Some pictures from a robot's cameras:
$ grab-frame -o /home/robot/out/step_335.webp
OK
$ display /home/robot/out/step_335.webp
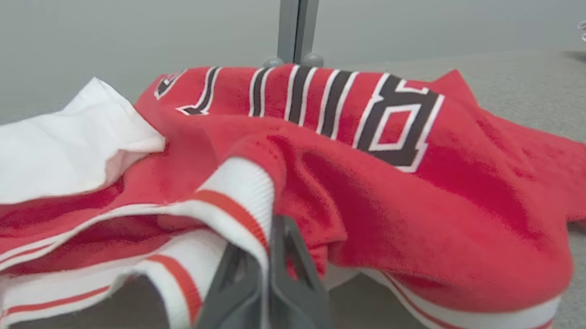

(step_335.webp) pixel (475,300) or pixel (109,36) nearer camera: Pixel (475,300).
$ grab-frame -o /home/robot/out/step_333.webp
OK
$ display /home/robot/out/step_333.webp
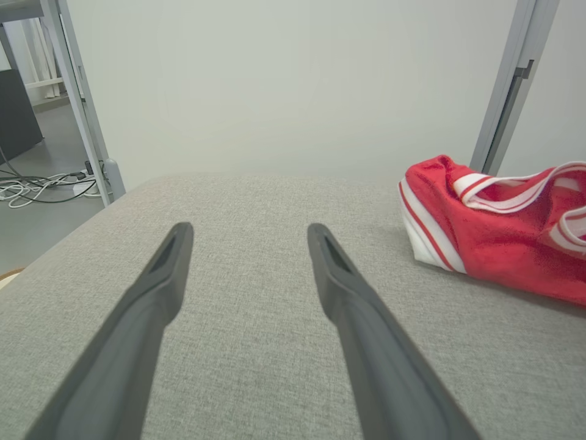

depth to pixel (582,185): 0.23 meters.
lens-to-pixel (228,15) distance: 0.61 meters.
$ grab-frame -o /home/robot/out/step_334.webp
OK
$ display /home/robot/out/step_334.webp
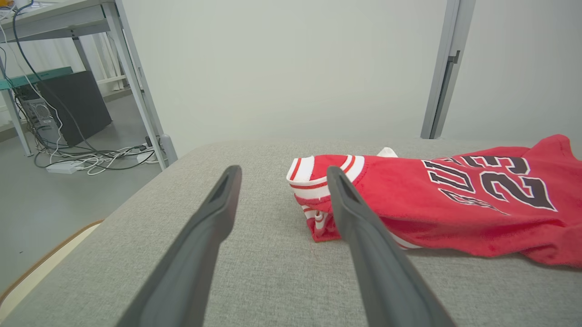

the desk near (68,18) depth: 0.88 meters.
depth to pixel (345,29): 0.61 meters.
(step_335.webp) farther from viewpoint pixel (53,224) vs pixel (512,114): Pixel (512,114).
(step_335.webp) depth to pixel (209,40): 0.61 meters.
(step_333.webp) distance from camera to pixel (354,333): 0.07 meters.
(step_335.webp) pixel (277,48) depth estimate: 0.65 meters.
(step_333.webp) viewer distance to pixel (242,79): 0.67 meters.
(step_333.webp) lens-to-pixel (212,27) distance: 0.62 meters.
